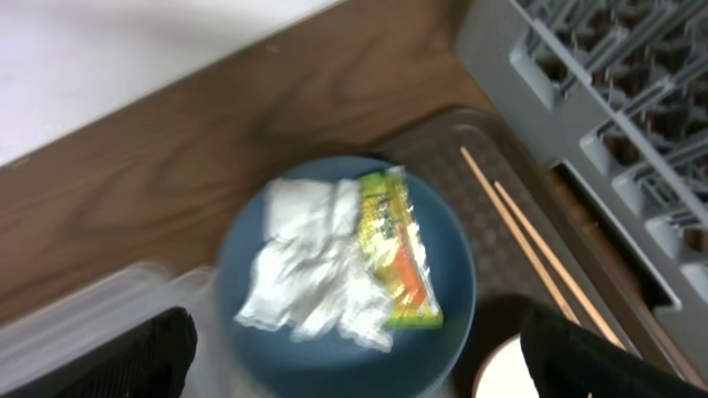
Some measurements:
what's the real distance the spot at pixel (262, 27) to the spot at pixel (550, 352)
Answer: Around 0.401 m
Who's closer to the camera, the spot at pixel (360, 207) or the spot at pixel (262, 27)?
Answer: The spot at pixel (360, 207)
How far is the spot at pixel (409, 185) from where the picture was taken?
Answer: Around 0.303 m
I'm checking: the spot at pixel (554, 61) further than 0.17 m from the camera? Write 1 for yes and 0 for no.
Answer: 1
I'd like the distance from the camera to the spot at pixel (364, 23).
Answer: Around 0.406 m
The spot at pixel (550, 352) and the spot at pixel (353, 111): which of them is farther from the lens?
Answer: The spot at pixel (353, 111)
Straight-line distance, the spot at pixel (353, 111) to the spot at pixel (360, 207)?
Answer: Around 0.118 m
